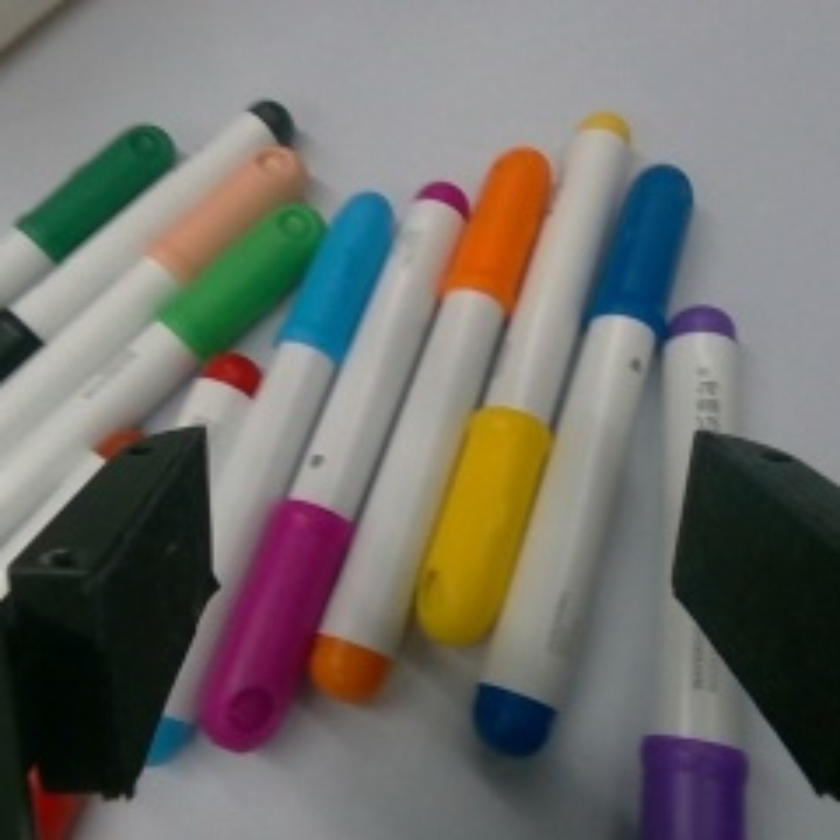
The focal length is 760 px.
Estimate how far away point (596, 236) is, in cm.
17.8
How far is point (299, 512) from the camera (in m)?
0.153
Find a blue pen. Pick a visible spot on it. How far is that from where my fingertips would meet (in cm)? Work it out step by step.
Where the fingertips would meet: at (430, 464), depth ≈ 11.2 cm
Blue pen: at (316, 334), depth ≈ 17.2 cm
Forward = object depth − fingertip depth = 17.2 − 11.2 = 6.0 cm
Right of the fingertips ≈ -2.1 cm
Down from the fingertips ≈ -2.6 cm
Distance = √(forward² + right² + down²) = √(6.0² + (-2.1)² + (-2.6)²) = 6.9 cm
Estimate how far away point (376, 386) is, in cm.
16.5
